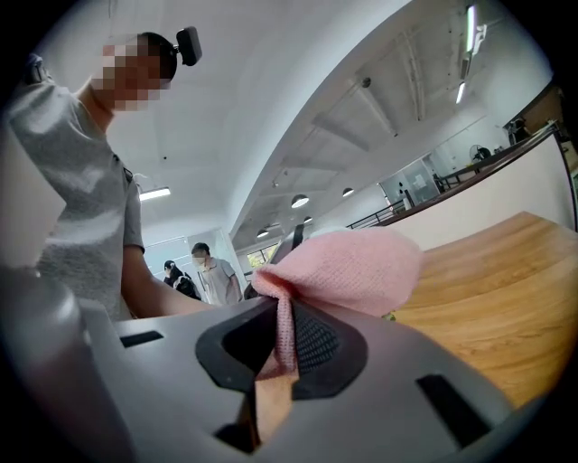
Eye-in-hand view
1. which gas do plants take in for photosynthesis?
Carbon dioxide
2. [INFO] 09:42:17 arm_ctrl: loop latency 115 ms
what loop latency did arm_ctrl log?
115 ms
3. the depth at pixel [217, 150]? Answer in m. Just the number.
2.54
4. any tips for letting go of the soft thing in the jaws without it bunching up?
Lower it until it rests on the surface, then open the jaws slowly and back away.
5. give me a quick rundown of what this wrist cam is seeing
The gripper is holding a piece of pink fabric next to a wood-grain surface. A person in a grey t-shirt with a device strapped to their head stands close by on the left, and other people are further back. It's a bright indoor space with white walls and ceiling lights.
6. Please tell me whether pixel [330, 199] or the cloth @ [349, 269] is farther from the camera.
pixel [330, 199]
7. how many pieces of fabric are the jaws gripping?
The jaws are gripping one piece of fabric.
